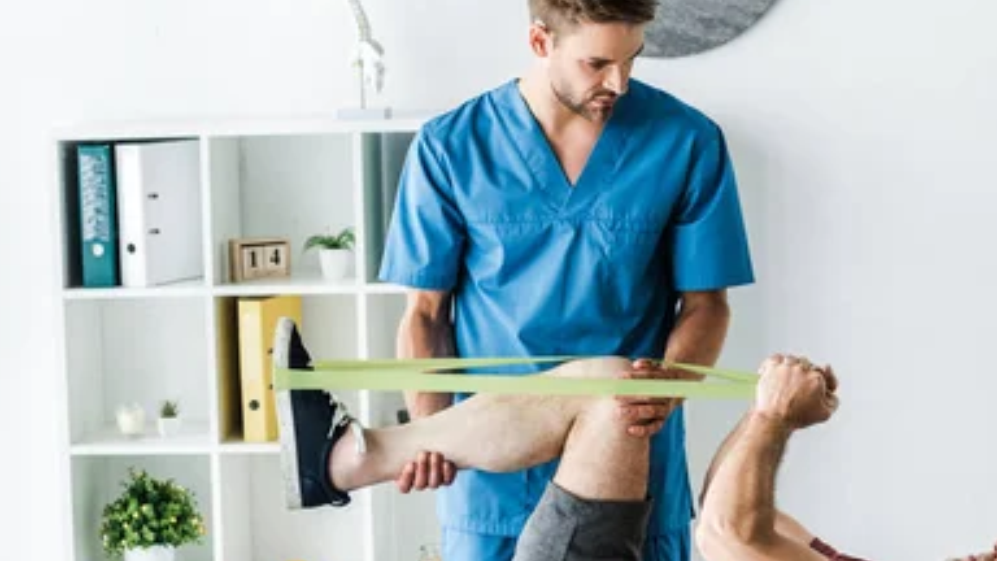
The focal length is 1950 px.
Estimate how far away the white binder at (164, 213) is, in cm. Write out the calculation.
Endpoints: (156, 141), (162, 285)
True span ≈ 26.5 cm
Apparent span = √((162 − 156)² + (285 − 141)²) = 144 px
Depth = focal length × true span ÷ apparent span = 1950 × 26.5 ÷ 144 = 358.9 cm
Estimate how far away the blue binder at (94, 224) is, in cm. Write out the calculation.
Endpoints: (95, 143), (99, 288)
True span ≈ 26.6 cm
Apparent span = √((99 − 95)² + (288 − 143)²) = 145 px
Depth = focal length × true span ÷ apparent span = 1950 × 26.6 ÷ 145 = 357.7 cm
